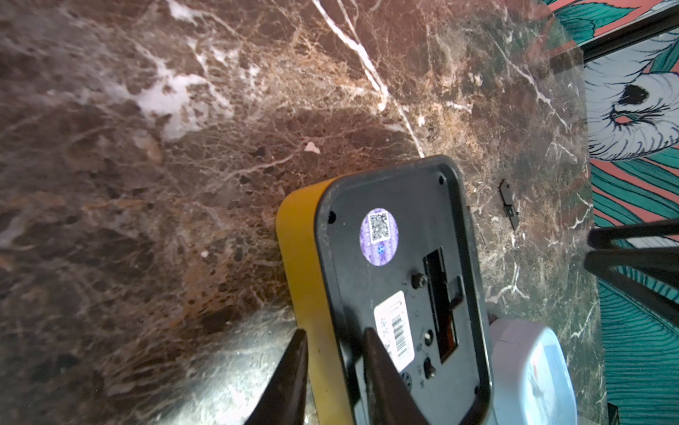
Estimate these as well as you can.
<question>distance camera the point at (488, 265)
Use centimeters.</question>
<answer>23.2 centimeters</answer>
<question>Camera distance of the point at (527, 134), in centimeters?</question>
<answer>30.4 centimeters</answer>
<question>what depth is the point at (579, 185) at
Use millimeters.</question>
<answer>434 millimeters</answer>
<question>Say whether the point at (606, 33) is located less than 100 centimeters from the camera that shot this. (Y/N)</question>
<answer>Y</answer>
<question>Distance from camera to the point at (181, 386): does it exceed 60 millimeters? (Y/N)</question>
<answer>Y</answer>
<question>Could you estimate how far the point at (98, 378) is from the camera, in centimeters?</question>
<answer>8.0 centimeters</answer>
